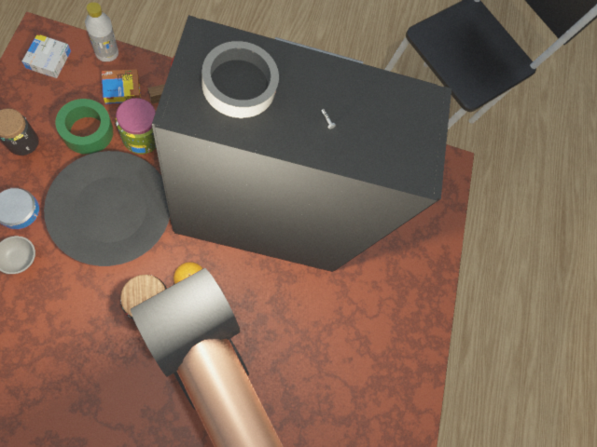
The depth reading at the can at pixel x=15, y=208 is 36 inches.
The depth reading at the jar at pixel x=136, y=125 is 37 inches.
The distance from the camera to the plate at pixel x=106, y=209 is 39 inches.
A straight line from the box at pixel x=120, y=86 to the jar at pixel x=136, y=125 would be 7 inches long.
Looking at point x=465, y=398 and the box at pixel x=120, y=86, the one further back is point x=465, y=398.
